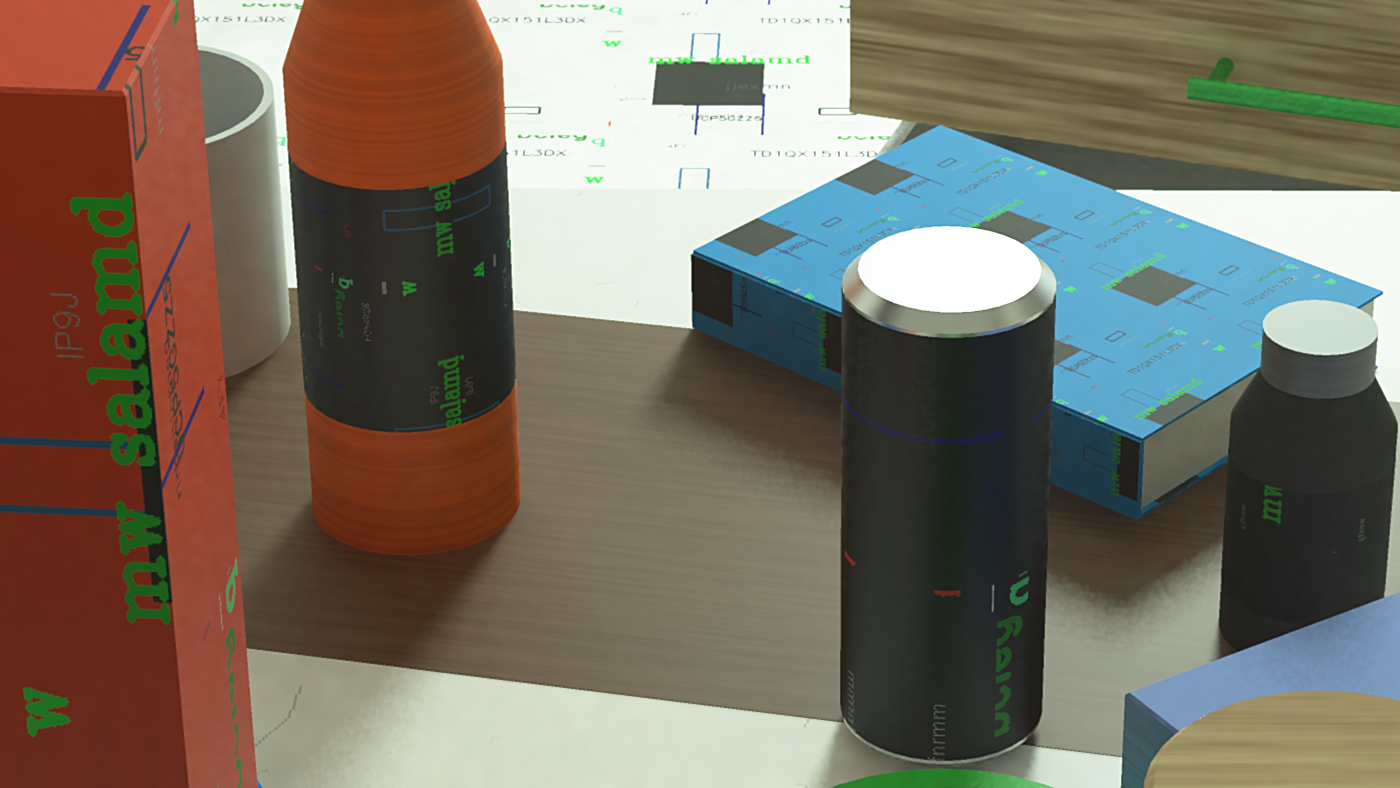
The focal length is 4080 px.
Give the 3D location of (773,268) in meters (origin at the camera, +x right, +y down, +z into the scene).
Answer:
(0.022, -0.038, 1.241)

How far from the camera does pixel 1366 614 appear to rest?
39.76 inches

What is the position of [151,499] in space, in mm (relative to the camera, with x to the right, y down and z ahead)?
(-101, 20, 755)

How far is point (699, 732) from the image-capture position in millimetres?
1071

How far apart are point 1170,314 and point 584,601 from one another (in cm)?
20.8

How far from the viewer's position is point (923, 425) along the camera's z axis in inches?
39.43

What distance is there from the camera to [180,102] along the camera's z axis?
2.480 ft

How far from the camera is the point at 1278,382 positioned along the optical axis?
1.063 m

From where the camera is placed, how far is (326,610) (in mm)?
1125

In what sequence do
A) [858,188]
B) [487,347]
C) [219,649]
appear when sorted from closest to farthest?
[219,649] < [487,347] < [858,188]

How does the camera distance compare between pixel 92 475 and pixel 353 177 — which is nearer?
pixel 92 475

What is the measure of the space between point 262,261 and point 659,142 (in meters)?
1.983

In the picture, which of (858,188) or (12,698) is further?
(858,188)

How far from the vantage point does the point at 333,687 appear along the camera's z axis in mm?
1092

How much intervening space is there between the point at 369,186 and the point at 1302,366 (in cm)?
25.2

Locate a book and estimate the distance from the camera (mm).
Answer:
(1119, 301), 1220 mm

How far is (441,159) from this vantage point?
1093 mm

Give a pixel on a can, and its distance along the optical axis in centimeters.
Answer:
(945,494), 101.0 centimeters
